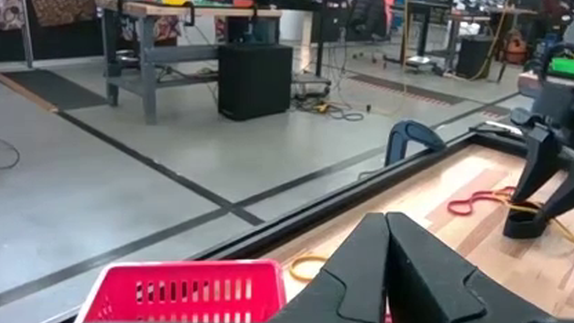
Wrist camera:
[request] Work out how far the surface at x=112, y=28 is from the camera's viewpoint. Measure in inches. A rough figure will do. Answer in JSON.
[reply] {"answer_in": 146}
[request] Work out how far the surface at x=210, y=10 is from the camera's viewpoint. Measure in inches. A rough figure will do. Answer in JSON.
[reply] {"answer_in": 123}
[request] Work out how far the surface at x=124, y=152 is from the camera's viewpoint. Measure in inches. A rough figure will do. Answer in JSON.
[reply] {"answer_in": 118}
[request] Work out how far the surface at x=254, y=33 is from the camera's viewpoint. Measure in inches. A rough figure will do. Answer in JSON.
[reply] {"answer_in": 146}
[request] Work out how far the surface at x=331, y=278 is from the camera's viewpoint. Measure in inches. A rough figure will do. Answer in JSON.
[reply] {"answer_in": 3}
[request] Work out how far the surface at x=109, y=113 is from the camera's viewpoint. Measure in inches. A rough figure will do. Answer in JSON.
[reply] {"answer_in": 146}
